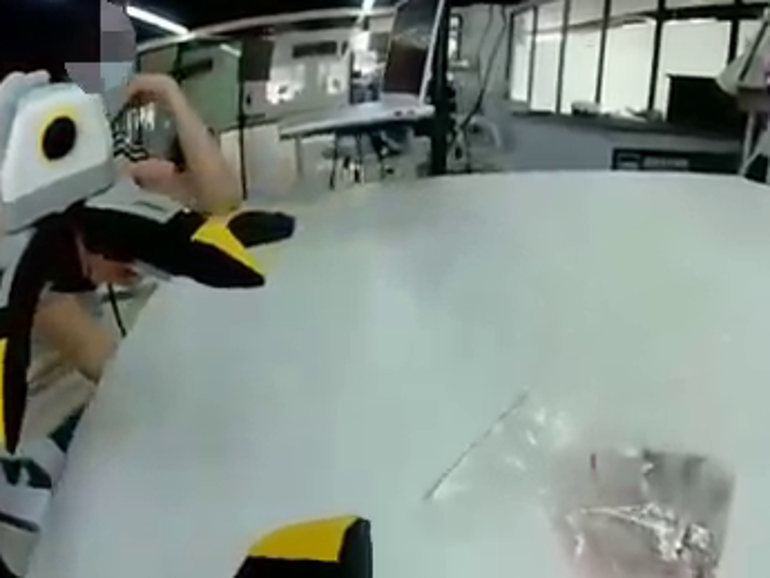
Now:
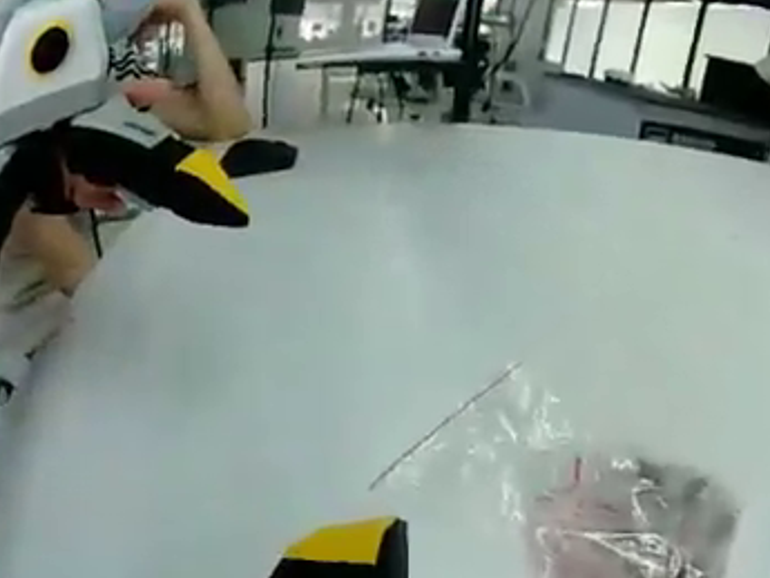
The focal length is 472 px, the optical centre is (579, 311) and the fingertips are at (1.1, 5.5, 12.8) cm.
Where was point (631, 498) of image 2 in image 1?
[640, 479]
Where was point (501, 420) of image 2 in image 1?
[526, 435]
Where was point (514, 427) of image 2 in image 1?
[536, 438]
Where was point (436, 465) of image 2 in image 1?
[475, 476]
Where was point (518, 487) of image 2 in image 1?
[548, 485]
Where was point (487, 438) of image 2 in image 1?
[516, 450]
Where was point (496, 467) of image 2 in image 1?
[527, 471]
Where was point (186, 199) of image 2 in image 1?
[204, 266]
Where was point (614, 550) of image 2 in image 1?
[631, 519]
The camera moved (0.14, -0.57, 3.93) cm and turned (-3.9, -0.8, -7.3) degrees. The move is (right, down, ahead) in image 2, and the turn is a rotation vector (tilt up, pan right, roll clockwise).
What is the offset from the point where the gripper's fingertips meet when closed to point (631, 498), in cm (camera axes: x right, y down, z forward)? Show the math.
In image 1: (640, 479)
Lens distortion: small
Without the rotation = (640, 479) rotated by (3.9, 0.8, 7.3) degrees = (626, 451)
Shift in y = 451 - 498 = -47 px
Pixels from centre = 451 - 311 = 140 px
Depth = (focal length * move down - pixels from centre * move ahead) / shift = (472 * (-0.57) - 140 * 3.93) / (-47) = (-269.04 - 550.2) / (-47) = -819.24 / (-47) = 17.4 cm
Right of the camera ≈ 2.0 cm
Down from the camera ≈ 7.3 cm
Offset = (right, down, depth) - fingertips = (2.0, 7.3, 17.4) - (1.1, 5.5, 12.8) = (0.9, 1.8, 4.6) cm
Between the fingers? no
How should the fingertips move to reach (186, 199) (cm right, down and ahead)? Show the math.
In image 1: (204, 266)
Lens distortion: too large to triangulate
Depth ≈ 18.1 cm
Right of the camera ≈ -21.1 cm
Down from the camera ≈ -6.0 cm
Offset = (right, down, depth) - fingertips = (-21.1, -6.0, 18.1) - (1.1, 5.5, 12.8) = (-22.2, -11.5, 5.3) cm
Between the fingers? no
